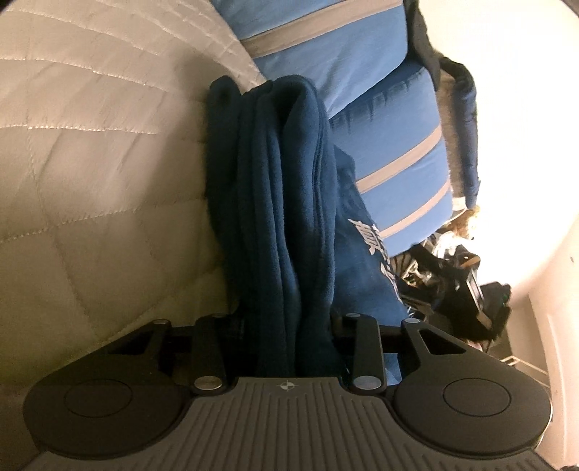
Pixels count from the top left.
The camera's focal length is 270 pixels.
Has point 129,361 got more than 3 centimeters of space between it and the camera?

yes

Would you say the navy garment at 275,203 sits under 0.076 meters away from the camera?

no

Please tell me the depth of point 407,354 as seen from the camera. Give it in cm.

7.9 centimeters

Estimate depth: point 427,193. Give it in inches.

26.4 inches

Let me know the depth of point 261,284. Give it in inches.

4.3 inches

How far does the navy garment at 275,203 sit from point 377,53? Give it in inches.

17.0 inches

